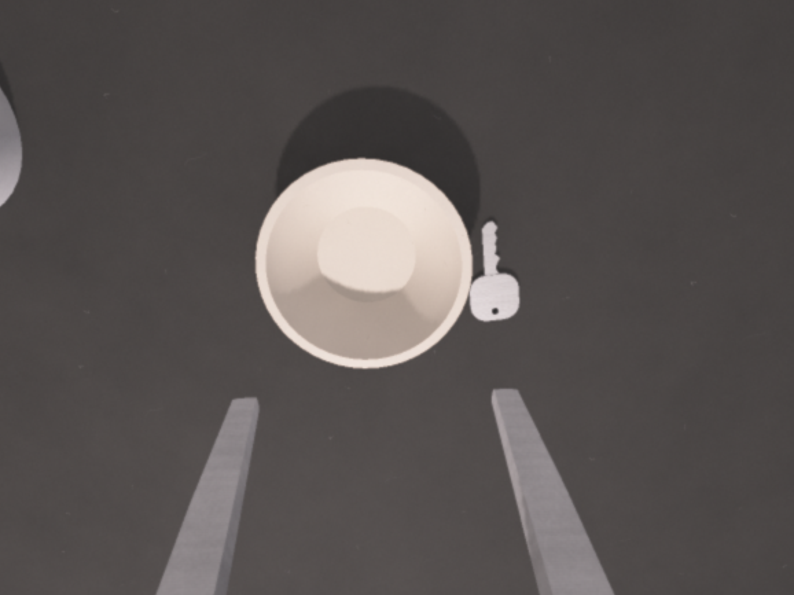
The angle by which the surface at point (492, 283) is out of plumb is 89°.
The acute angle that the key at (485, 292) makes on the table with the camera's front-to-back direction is 7°.
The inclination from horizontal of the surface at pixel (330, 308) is 50°.
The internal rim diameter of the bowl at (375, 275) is 9.2 centimeters.
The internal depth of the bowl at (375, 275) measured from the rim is 2.8 centimeters.
